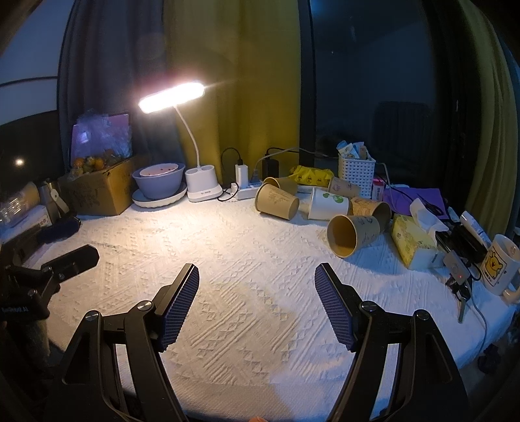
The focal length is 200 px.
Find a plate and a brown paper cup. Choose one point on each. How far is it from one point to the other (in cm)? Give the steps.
Plate: at (139, 200), depth ≈ 50.6 cm
Brown paper cup: at (273, 201), depth ≈ 42.7 cm
Offset in the image plane ≈ 37.2 cm
Depth offset = 50.6 − 42.7 = 7.9 cm
Total distance = √(offset in the image plane² + depth offset²) = √(37.2² + 7.9²) = 38.0 cm
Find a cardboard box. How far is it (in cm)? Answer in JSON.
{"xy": [103, 192], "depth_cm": 42.2}
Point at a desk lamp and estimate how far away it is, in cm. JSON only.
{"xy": [201, 179], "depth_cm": 56.6}
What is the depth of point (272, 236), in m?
0.388
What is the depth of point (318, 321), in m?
0.213
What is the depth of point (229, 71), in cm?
45.6
